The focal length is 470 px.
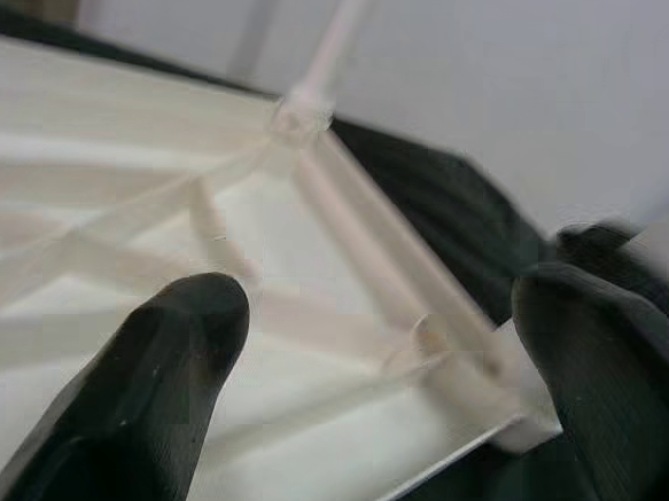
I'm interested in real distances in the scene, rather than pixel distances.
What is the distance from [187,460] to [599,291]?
7.3 centimetres

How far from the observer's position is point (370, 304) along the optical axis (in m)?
0.307

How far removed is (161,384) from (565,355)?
0.227 feet

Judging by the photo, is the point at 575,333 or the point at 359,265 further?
the point at 359,265

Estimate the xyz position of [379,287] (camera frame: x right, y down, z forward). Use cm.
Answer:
(3.1, 2.5, 32.1)

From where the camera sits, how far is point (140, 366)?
6.3 cm

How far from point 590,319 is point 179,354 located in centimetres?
6.5

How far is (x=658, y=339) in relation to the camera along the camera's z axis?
66 millimetres

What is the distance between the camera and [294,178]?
0.387 meters

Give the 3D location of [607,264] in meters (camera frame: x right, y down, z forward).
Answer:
(0.157, 0.008, 0.265)

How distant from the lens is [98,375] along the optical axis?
0.202 ft

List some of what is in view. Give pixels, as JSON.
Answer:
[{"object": "ribbed underside", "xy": [85, 214]}]

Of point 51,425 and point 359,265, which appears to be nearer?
point 51,425

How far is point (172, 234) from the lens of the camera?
0.259 metres

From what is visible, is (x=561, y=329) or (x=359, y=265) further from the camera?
(x=359, y=265)

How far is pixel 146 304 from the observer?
0.261ft

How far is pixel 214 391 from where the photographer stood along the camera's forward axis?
89 mm
